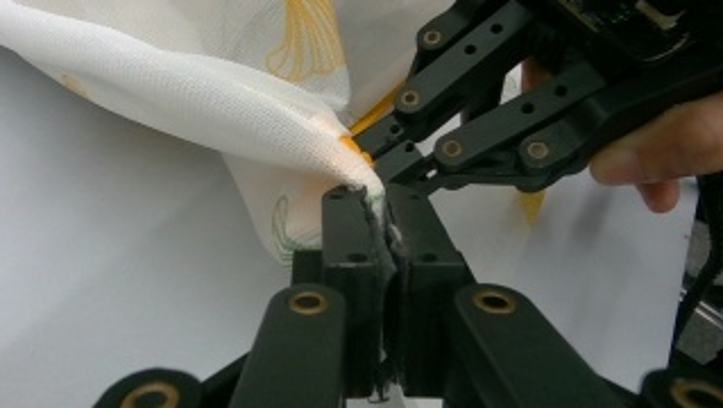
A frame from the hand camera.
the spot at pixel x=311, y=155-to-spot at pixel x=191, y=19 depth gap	94 mm
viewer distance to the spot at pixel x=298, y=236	157 mm
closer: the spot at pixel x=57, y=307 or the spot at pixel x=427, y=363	the spot at pixel x=427, y=363
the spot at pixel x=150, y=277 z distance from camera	181 mm
